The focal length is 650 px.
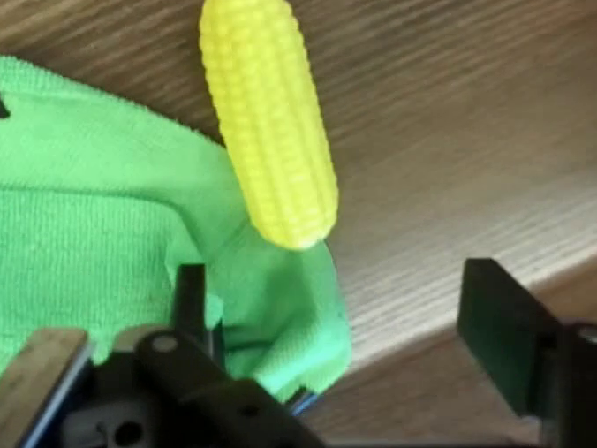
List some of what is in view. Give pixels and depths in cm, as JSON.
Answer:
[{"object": "yellow corn", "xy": [273, 119], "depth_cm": 21.0}]

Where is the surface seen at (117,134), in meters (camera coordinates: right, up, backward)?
(-0.067, 0.033, -0.232)

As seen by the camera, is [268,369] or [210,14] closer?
[210,14]

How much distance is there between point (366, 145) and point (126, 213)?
96 mm

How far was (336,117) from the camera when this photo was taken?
0.25 metres

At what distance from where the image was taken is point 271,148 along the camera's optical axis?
0.704ft

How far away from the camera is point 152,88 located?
230 mm

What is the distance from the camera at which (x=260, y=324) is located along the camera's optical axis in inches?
10.05

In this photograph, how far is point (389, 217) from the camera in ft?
0.90

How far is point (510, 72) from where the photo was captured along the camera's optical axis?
0.831 ft

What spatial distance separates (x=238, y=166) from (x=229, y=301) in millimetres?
60

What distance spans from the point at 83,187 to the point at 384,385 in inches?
6.68

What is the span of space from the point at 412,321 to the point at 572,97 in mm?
113

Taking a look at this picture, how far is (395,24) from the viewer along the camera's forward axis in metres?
0.24

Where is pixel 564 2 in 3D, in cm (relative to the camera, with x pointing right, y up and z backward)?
(9.5, 8.0, -24.5)

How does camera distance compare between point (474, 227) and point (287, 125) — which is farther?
point (474, 227)

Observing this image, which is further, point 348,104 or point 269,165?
point 348,104

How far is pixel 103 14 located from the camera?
21.6cm
